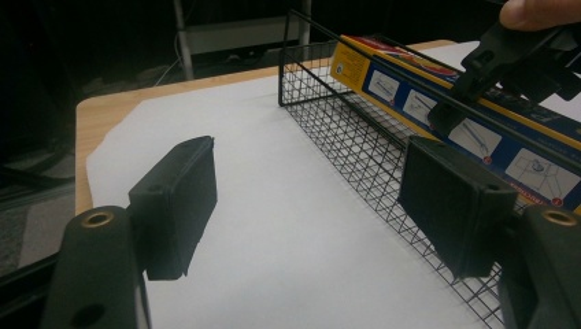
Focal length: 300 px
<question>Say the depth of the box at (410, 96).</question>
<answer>Its depth is about 28.3 centimetres.</answer>
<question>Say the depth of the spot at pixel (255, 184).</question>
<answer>Its depth is about 28.4 centimetres.</answer>
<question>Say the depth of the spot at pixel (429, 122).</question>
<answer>Its depth is about 26.8 centimetres.</answer>
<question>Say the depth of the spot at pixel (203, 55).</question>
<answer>Its depth is about 202.0 centimetres.</answer>
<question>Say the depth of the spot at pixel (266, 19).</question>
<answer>Its depth is about 170.2 centimetres.</answer>
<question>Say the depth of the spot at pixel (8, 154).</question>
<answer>Its depth is about 128.7 centimetres.</answer>
